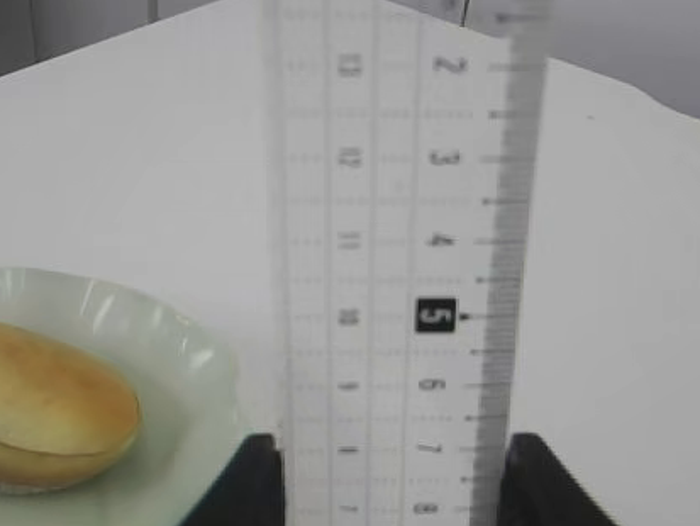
Q: Which one is closer up, the surface at (539, 192) or the surface at (414, 58)? Format: JSON
A: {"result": "surface at (414, 58)"}
Q: Which one is closer up, the surface at (214, 326) or the surface at (656, 56)? Format: JSON
A: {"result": "surface at (214, 326)"}
Q: Which one is closer up, the surface at (687, 121) or the surface at (82, 158)? Format: JSON
A: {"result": "surface at (82, 158)"}
Q: How far into the scene is the surface at (163, 433), counting from the camera (millimetres)? Format: JSON
A: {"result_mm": 390}
Q: distance from the surface at (539, 192) to the surface at (687, 121) (millimetres)? Format: JSON
A: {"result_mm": 219}
Q: Any idea how far the surface at (656, 56) is from the surface at (414, 58) (millimetres)? Format: JSON
A: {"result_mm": 856}
Q: Q: distance between the surface at (82, 158) and the surface at (214, 326) (millimetres)? Format: JSON
A: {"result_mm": 210}
